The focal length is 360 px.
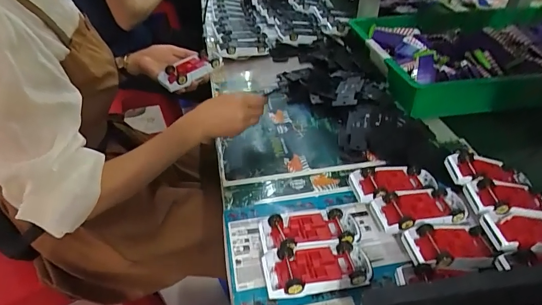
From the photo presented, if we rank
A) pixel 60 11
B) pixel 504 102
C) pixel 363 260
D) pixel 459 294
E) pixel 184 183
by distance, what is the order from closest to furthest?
pixel 459 294
pixel 363 260
pixel 60 11
pixel 504 102
pixel 184 183

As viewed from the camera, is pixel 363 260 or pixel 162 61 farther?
pixel 162 61

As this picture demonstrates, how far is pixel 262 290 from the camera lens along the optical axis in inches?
17.17

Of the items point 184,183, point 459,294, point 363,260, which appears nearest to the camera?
point 459,294

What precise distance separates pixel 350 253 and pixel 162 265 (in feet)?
1.42

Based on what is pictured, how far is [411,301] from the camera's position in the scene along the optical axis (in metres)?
0.33

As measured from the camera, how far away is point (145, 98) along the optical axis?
5.083 feet

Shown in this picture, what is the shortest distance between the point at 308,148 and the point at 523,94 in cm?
43.2

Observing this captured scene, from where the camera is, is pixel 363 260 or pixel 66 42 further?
pixel 66 42

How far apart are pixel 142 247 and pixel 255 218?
305 mm

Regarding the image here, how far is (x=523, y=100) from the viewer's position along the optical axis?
0.70m

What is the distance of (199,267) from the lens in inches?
29.84

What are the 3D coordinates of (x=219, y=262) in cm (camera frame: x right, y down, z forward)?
(-10.7, 22.7, 74.7)

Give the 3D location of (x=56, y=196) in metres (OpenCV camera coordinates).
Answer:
(-0.285, 0.058, 0.481)

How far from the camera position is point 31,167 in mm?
452

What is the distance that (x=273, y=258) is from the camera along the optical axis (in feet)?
1.47

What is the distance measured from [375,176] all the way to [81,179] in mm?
421

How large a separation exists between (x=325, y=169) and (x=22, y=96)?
434 millimetres

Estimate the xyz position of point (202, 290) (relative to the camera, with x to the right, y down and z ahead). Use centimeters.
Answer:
(-21.5, 43.1, 113.6)

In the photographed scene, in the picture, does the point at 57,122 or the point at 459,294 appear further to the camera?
the point at 57,122

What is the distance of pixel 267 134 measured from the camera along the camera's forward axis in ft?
2.26

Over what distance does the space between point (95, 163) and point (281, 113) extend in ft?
1.21

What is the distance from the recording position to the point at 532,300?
360mm
